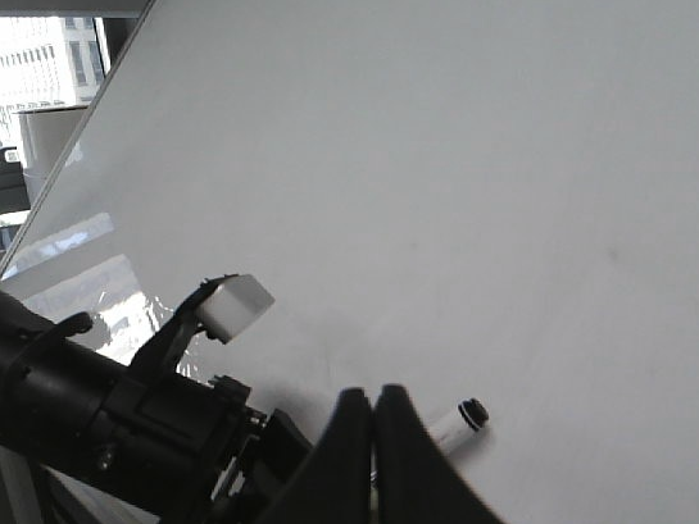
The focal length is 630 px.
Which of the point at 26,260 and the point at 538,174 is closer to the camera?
the point at 538,174

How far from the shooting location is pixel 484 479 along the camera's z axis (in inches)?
12.15

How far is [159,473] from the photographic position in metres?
0.29

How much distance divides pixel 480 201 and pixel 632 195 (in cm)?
9.0

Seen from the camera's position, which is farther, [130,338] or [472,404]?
[130,338]

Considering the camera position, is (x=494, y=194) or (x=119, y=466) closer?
(x=119, y=466)

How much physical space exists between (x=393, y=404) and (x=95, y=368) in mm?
246

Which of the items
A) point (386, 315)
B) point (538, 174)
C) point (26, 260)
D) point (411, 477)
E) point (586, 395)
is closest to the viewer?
point (411, 477)

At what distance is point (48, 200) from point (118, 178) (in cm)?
17.9

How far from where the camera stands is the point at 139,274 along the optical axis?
61.7 centimetres

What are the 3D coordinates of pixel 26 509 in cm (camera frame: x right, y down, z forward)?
(-45.9, 35.2, 92.0)

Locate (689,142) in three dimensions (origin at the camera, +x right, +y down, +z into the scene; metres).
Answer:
(0.167, -0.059, 0.305)

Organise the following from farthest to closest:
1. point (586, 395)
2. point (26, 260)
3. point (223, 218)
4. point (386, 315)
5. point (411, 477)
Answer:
point (26, 260) → point (223, 218) → point (386, 315) → point (586, 395) → point (411, 477)

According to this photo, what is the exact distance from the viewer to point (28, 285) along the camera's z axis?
78.2 cm

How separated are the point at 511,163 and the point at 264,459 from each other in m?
0.22

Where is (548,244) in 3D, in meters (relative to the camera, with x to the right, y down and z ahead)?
(0.108, -0.010, 0.336)

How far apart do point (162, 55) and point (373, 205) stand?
473 mm

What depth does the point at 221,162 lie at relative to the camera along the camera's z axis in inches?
23.58

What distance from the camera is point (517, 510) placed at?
29.2 centimetres

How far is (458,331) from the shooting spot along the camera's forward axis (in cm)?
35.3

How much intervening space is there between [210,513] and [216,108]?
0.45m

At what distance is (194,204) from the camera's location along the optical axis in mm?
601

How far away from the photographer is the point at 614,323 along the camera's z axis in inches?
11.67
